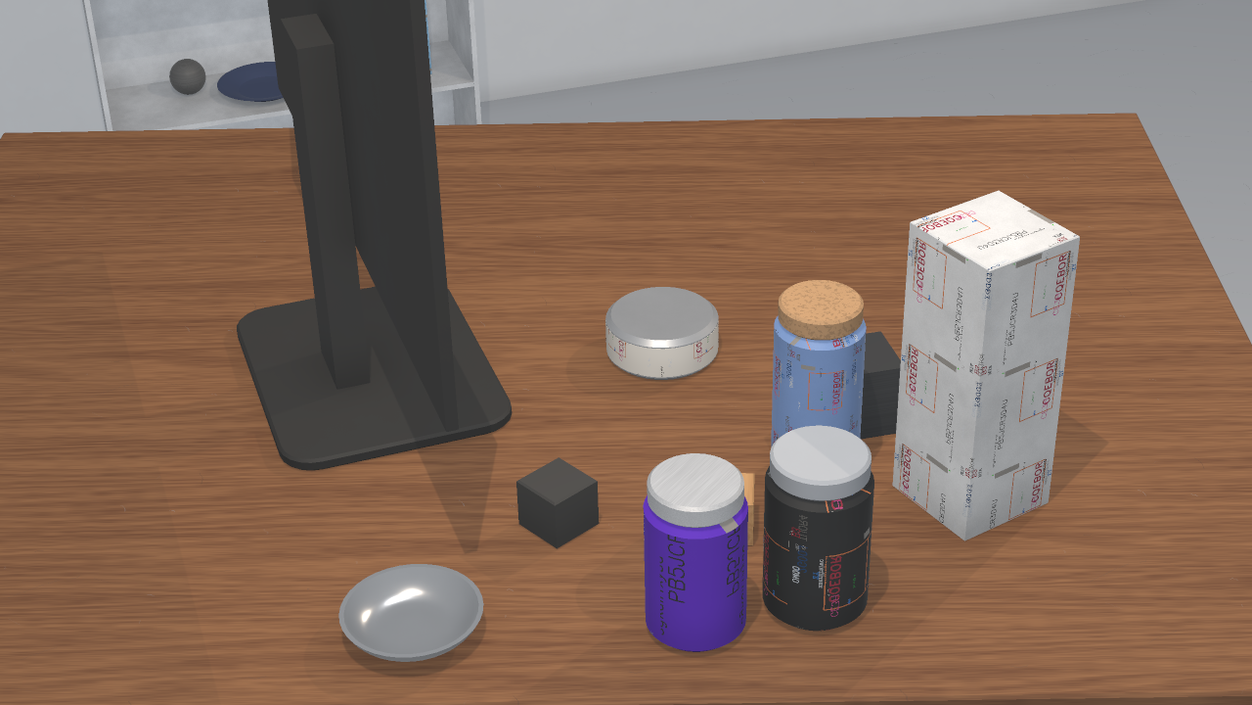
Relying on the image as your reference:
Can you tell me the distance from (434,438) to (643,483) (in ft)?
0.51

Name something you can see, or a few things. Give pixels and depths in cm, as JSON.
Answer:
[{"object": "cube", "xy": [558, 502], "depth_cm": 127.6}, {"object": "box", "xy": [982, 361], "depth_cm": 121.7}]

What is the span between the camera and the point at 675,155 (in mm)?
1773

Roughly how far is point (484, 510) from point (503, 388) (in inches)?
5.43

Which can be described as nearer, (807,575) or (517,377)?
(807,575)

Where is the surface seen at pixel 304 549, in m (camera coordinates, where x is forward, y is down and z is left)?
(1.300, 0.131, 0.213)

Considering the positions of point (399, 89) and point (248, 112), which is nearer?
point (399, 89)

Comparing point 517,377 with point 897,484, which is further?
point 517,377

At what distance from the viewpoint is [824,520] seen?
116.7 centimetres

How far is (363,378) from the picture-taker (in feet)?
4.74

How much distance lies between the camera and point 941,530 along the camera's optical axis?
1304 millimetres

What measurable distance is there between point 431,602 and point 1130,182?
2.601ft

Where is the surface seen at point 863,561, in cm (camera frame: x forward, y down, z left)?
(120.1, 12.8, -14.5)

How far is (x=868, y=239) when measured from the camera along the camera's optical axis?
1.64 metres

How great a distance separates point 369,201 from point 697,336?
0.28 meters

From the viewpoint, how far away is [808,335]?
1267 mm

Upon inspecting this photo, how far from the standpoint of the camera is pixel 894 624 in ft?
4.02

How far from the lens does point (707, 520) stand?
114.9 centimetres
